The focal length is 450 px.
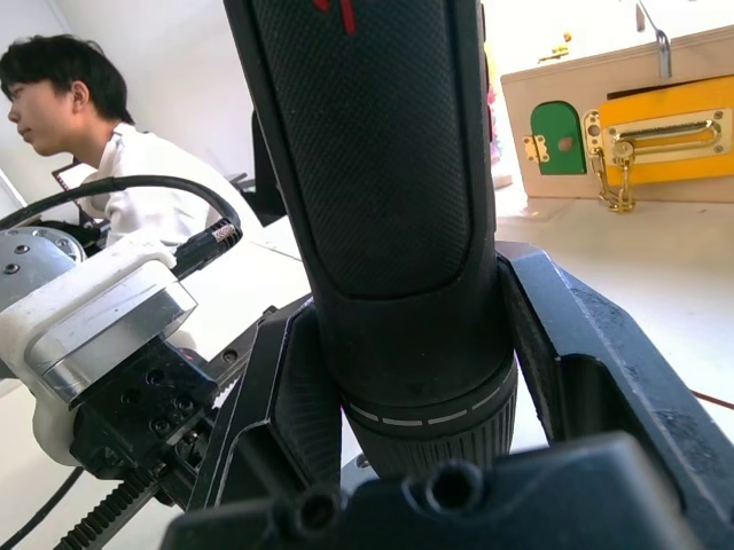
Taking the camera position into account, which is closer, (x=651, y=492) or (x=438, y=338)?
(x=651, y=492)

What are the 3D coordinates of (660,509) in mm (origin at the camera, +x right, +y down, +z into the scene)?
(28, 23, 42)

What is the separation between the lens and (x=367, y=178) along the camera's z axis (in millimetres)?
60

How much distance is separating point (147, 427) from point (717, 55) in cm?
38.6

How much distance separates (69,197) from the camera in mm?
205

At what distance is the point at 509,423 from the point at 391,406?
30mm

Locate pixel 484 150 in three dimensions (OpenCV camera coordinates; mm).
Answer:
(16, -17, 63)

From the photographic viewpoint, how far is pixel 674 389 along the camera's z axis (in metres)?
0.055

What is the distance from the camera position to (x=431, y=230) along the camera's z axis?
0.063 metres

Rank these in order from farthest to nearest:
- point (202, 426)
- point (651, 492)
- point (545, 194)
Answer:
1. point (545, 194)
2. point (202, 426)
3. point (651, 492)

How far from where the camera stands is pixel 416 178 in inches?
2.37

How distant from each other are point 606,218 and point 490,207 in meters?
0.361

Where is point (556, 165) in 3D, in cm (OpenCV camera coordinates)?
(17.6, -9.9, 41.6)

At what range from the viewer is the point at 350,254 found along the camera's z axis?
65 millimetres

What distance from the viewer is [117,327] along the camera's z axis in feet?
0.400

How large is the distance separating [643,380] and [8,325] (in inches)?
5.50

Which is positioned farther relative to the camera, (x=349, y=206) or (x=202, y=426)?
(x=202, y=426)

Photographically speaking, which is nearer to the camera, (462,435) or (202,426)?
(462,435)

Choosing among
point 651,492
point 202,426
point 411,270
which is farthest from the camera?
point 202,426

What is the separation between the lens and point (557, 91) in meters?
0.373

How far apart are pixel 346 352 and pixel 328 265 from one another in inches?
0.67

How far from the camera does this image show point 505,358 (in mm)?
80

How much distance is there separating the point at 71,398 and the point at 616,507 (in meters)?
0.133
